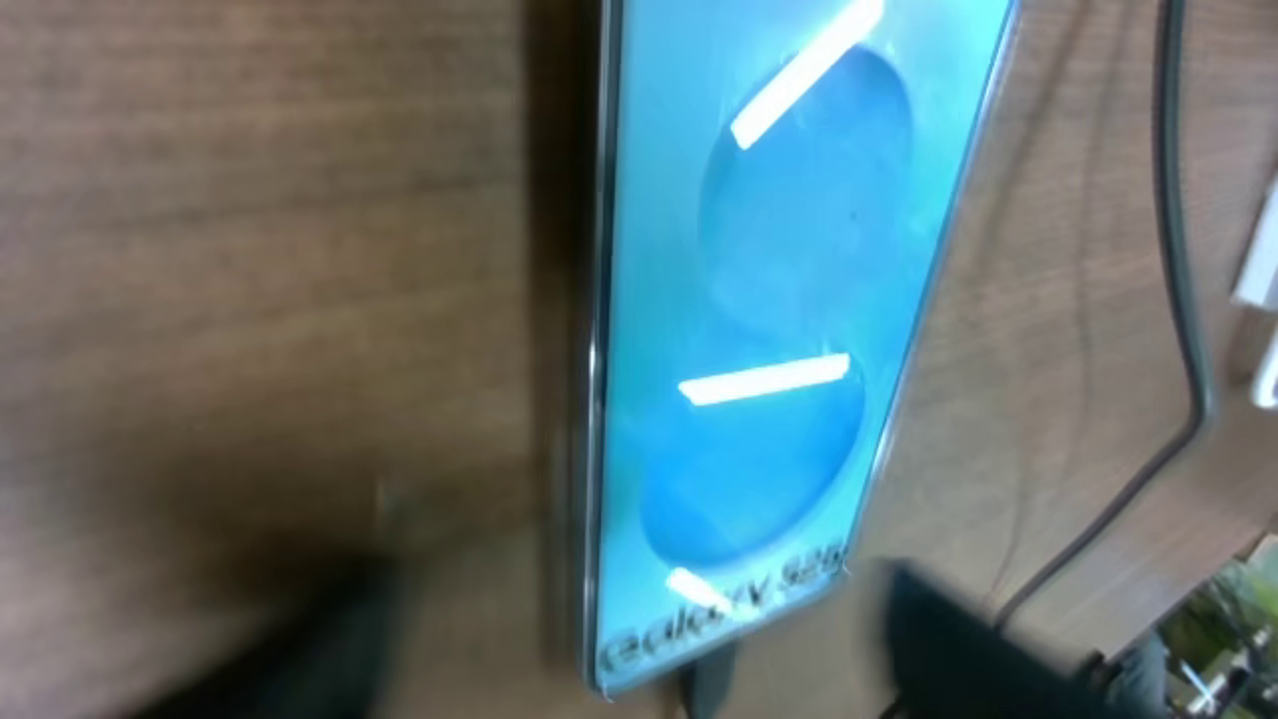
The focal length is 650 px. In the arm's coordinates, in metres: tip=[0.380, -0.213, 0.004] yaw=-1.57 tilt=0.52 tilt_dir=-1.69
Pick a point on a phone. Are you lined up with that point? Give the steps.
Phone: at (791, 110)
Spot straight below the gripper: (591, 530)
Gap right in the image ≈ 0.029 m
Gap up in the image ≈ 0.063 m
Image right, in the arm's axes = (cos(yaw), sin(yaw)) = (cos(-1.57), sin(-1.57)) = (0.001, -1.000)
Image up, in the arm's axes = (-sin(yaw), cos(yaw)) = (1.000, 0.001)
Move = gap right × image right + gap up × image up = 0.029 × (0.001, -1.000) + 0.063 × (1.000, 0.001) = (0.063, -0.029) m
New position = tip + move = (0.380, -0.213) + (0.063, -0.029) = (0.443, -0.242) m
Distance to move = √(0.063² + (-0.029)²) = 0.069 m
Lined up (within 0.02 m)? 0.069 ≥ 0.02, so no
